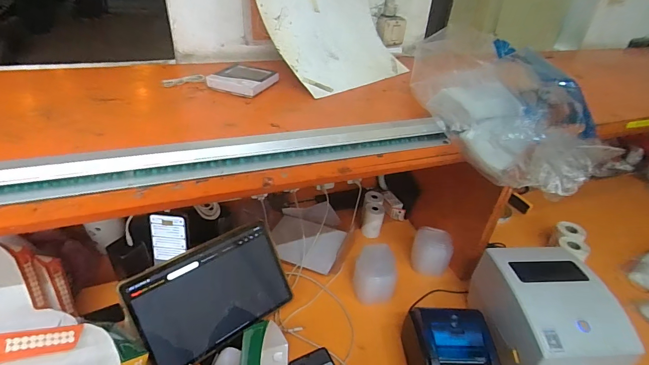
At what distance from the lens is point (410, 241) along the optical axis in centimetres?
87.9

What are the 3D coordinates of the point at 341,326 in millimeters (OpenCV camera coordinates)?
(34, 286, 707)

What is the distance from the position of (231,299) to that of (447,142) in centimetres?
45.9

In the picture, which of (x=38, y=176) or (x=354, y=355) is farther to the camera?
(x=354, y=355)

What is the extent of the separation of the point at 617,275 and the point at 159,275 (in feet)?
3.615

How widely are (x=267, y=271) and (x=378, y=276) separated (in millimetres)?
228

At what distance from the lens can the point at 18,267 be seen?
57.1 cm

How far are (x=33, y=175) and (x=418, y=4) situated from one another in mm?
833

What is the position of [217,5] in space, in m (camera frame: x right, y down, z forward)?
(-0.216, -0.358, 0.721)

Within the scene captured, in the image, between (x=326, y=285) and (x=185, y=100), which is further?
(x=326, y=285)

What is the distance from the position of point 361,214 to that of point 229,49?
0.507 meters

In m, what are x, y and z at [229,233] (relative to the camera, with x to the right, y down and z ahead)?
(-0.169, 0.091, 0.635)

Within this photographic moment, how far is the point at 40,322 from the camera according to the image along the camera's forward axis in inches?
22.52

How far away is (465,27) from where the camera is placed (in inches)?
86.91

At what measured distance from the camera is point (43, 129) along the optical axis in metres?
0.476

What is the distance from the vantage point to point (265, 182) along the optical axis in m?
0.429

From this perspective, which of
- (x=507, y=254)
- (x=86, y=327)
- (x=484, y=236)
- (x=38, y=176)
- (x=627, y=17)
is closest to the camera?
(x=38, y=176)

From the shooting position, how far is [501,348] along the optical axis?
0.595 metres

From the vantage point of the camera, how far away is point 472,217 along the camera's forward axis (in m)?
0.770

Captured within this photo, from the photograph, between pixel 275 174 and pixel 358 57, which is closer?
pixel 275 174

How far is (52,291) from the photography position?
61.1cm

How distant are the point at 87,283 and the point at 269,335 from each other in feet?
1.355

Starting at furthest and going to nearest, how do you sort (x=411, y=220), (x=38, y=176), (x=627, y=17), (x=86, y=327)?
(x=627, y=17) → (x=411, y=220) → (x=86, y=327) → (x=38, y=176)
